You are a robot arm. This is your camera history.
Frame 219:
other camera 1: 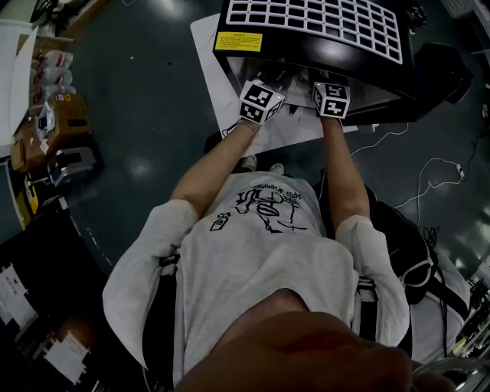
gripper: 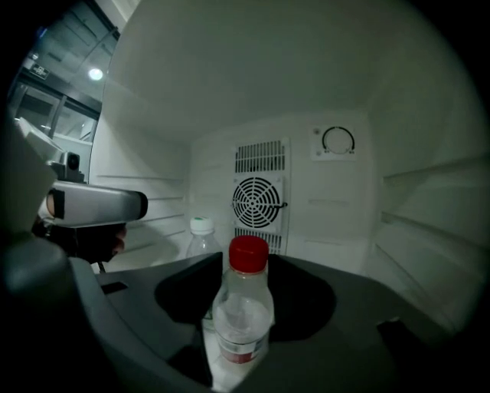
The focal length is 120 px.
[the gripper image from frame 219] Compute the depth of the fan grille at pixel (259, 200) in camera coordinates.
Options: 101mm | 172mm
172mm
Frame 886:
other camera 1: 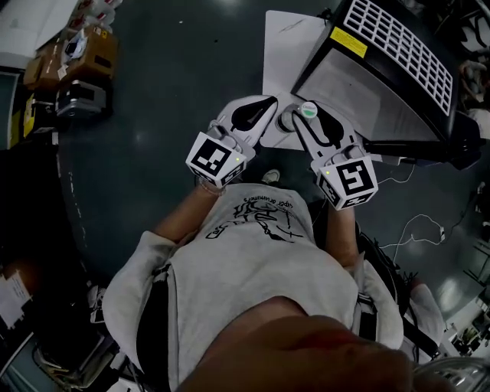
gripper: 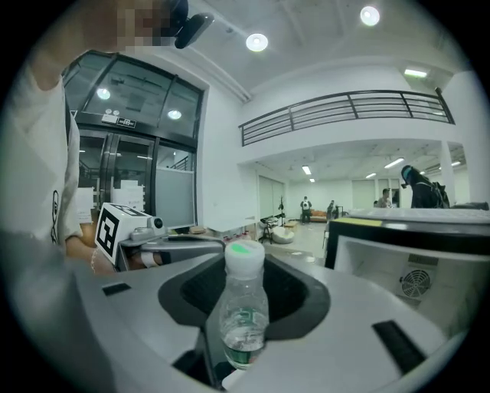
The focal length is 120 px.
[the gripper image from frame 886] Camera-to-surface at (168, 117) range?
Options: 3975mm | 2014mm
2014mm
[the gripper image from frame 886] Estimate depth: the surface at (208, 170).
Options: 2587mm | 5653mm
2587mm
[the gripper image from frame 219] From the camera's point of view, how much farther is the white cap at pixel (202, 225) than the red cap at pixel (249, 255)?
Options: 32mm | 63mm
63mm
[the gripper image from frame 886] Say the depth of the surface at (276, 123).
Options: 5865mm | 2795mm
2795mm
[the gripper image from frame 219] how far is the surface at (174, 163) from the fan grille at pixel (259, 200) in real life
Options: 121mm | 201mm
201mm
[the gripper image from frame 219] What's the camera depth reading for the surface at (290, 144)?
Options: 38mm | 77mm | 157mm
157mm
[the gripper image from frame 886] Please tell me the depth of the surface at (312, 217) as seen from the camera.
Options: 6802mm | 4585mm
6802mm
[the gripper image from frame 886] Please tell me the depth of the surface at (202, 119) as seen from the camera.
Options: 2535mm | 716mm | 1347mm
2535mm
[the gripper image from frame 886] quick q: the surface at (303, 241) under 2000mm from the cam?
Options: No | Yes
No
